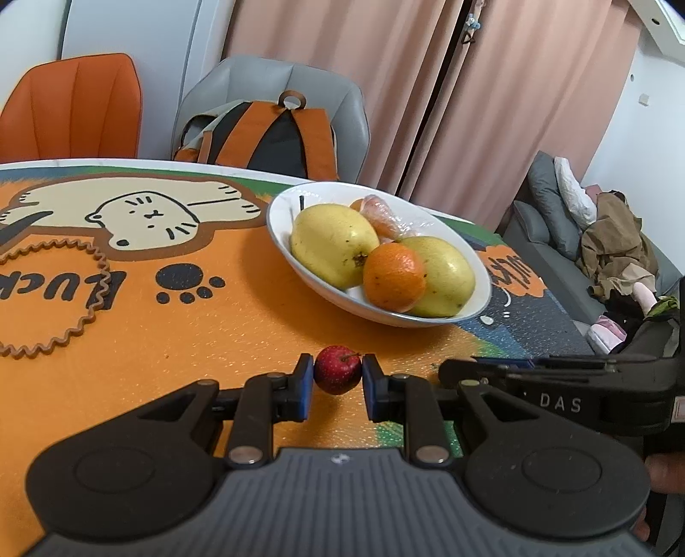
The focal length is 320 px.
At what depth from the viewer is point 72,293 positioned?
16.7cm

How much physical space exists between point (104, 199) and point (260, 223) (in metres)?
0.179

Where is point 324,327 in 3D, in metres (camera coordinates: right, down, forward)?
(-0.010, 0.029, 0.221)

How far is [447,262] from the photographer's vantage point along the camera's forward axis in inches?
8.23

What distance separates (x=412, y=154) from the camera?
4.950 feet

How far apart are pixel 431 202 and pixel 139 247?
1.661 m

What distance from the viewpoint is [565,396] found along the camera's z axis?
10.6 cm

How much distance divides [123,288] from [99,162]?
0.283m

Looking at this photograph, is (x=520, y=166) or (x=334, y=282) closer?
(x=334, y=282)

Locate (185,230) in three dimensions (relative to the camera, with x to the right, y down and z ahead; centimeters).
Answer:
(-13.7, -4.9, 26.0)

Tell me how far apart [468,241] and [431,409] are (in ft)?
1.291

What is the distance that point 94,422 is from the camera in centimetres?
11.6

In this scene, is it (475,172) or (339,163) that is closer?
(339,163)

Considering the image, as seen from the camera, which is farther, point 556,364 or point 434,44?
point 434,44

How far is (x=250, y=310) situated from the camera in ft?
0.699

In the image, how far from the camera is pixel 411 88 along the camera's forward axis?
123.2 centimetres

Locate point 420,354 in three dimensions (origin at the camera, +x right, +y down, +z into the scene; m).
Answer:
(0.061, 0.051, 0.227)

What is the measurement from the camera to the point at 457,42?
3.633ft

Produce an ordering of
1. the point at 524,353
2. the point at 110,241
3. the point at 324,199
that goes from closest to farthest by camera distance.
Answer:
1. the point at 110,241
2. the point at 524,353
3. the point at 324,199

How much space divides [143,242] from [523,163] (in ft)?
6.710

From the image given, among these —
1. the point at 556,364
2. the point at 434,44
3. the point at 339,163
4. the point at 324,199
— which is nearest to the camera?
the point at 556,364

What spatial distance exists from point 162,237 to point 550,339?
1.334 feet

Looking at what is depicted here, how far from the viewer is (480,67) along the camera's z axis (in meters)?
1.173
